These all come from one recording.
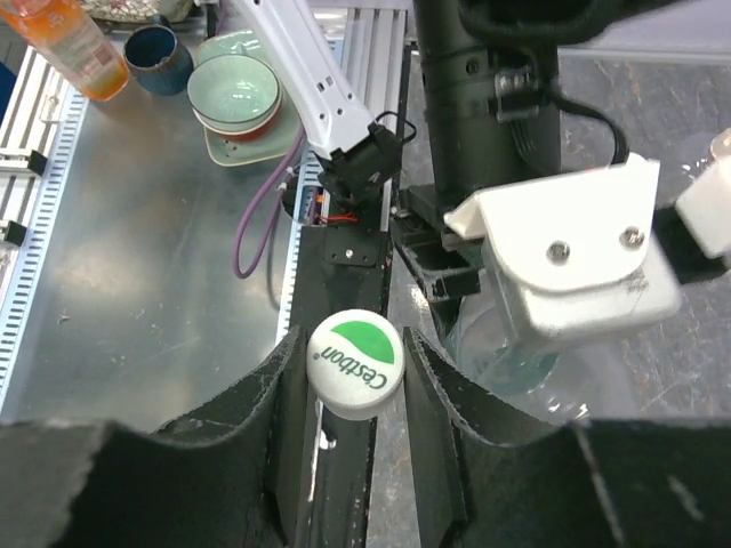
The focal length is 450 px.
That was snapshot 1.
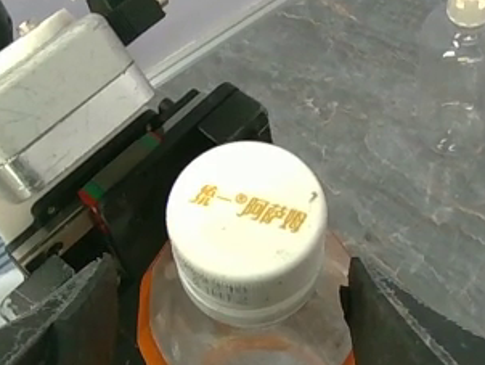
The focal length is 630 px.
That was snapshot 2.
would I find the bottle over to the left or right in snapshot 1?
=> left
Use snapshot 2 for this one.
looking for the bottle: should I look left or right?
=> right
